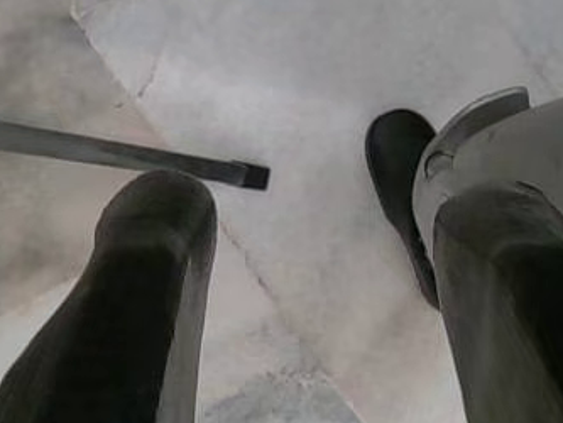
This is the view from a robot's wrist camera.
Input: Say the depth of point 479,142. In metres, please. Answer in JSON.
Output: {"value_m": 0.219}
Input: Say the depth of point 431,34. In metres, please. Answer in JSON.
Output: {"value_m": 0.594}
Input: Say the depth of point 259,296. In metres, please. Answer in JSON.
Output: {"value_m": 0.617}
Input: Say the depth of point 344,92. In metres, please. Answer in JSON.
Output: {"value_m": 0.601}
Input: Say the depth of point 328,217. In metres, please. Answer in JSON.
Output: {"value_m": 0.609}
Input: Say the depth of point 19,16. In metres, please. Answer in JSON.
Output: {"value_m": 0.608}
